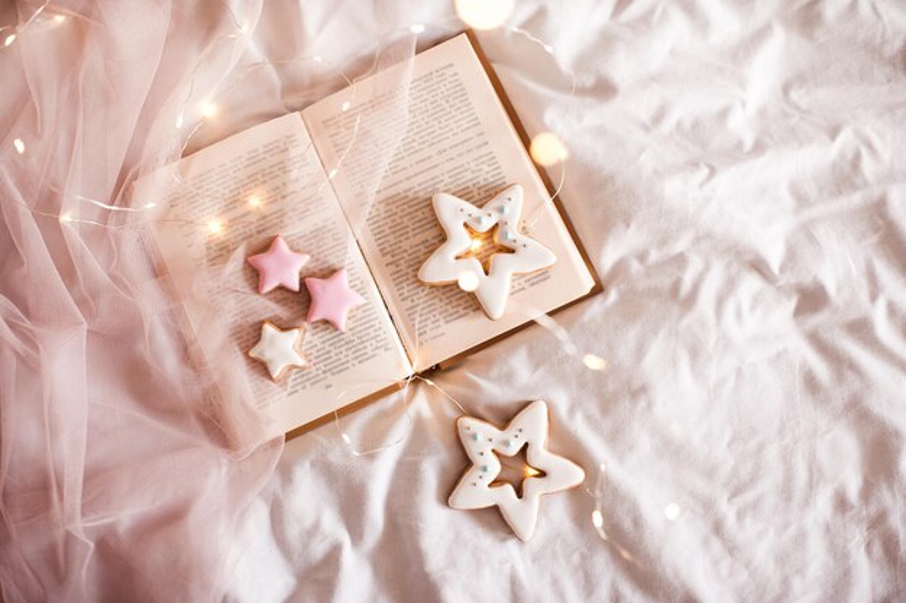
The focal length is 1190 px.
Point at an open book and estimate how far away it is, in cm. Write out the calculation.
Location: (366, 233)
Edges: (188, 307), (527, 155)
Apparent size = √((527 − 188)² + (307 − 155)²) = 372 px
Real size ≈ 26.5 cm
Distance from the camera = focal length × real size / apparent size = 1190 × 26.5 / 372 = 84.8 cm
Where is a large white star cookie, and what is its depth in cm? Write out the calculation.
Location: (491, 467)
Edges: (484, 421), (533, 532)
Apparent size = √((533 − 484)² + (532 − 421)²) = 121 px
Real size ≈ 8.4 cm
Distance from the camera = focal length × real size / apparent size = 1190 × 8.4 / 121 = 82.6 cm
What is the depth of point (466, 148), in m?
0.85
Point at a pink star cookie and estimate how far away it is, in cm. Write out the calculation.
Location: (278, 266)
Edges: (258, 285), (303, 253)
Apparent size = √((303 − 258)² + (285 − 253)²) = 55 px
Real size ≈ 3.9 cm
Distance from the camera = focal length × real size / apparent size = 1190 × 3.9 / 55 = 84.4 cm
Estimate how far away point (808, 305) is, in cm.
83.0
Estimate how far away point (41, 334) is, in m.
0.81
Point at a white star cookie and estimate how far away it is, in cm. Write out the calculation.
Location: (502, 252)
Edges: (443, 193), (508, 297)
Apparent size = √((508 − 443)² + (297 − 193)²) = 123 px
Real size ≈ 8.6 cm
Distance from the camera = focal length × real size / apparent size = 1190 × 8.6 / 123 = 83.2 cm
